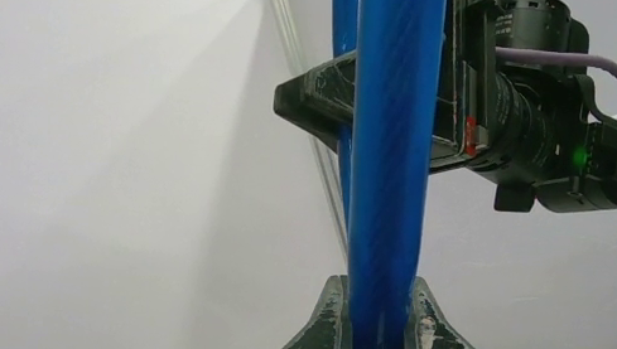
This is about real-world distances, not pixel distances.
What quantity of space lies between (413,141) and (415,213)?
0.047 ft

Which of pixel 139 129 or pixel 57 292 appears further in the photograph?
pixel 139 129

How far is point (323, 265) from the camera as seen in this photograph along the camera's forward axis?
1124 millimetres

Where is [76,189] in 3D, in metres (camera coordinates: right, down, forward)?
(-0.328, 0.024, 0.835)

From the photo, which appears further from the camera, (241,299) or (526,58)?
(241,299)

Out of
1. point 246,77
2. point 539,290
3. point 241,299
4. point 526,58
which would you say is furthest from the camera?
point 246,77

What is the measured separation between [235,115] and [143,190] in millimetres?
246

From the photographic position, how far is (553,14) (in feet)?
1.095

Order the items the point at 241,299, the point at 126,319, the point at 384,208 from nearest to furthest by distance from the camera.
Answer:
the point at 384,208 → the point at 126,319 → the point at 241,299

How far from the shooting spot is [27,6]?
86.0 cm

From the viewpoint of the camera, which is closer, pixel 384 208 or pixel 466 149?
pixel 384 208

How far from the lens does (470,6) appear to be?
0.917ft

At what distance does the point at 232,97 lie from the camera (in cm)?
107.5

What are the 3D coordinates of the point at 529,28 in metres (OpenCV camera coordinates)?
(0.138, -0.092, 0.331)

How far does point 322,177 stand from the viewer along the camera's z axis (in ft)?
3.882

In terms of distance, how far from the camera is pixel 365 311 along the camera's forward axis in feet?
0.348

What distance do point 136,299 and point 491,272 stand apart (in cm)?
59.6

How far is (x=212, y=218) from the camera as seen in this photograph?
3.201ft

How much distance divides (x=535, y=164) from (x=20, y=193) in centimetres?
69.4

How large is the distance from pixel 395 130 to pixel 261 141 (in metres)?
1.003

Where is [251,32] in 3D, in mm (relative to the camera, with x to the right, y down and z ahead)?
(-109, -285, 1153)

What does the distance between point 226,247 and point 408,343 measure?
35.68 inches

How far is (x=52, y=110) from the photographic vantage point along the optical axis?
0.843 meters
